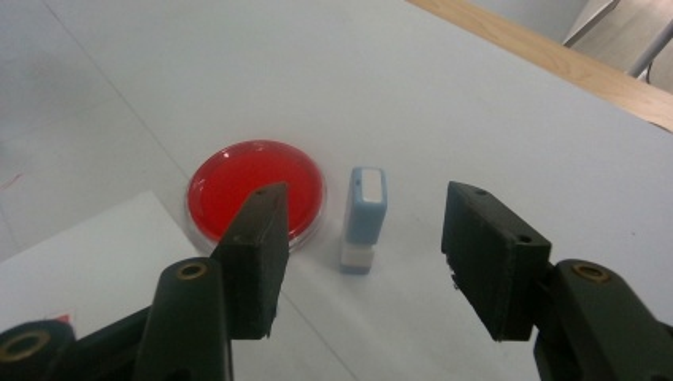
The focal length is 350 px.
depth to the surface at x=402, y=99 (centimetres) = 27
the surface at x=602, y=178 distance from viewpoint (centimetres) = 23
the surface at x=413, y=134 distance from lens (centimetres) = 25
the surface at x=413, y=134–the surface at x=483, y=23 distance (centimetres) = 23
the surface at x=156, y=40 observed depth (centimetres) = 30
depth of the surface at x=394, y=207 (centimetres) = 21
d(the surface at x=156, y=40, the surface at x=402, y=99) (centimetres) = 22
